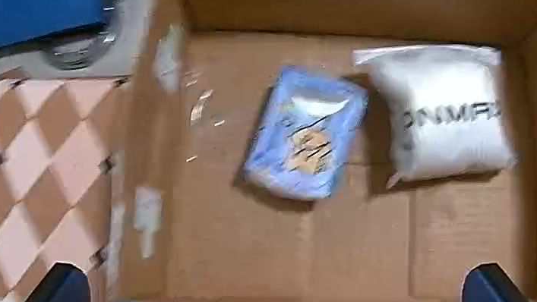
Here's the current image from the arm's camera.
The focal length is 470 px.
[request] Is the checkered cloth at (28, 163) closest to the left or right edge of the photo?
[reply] left
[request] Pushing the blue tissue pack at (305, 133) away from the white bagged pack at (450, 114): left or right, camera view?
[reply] left
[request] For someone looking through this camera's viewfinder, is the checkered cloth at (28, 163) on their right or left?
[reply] left
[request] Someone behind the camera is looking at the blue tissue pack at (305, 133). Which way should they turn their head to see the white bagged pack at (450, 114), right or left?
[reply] right
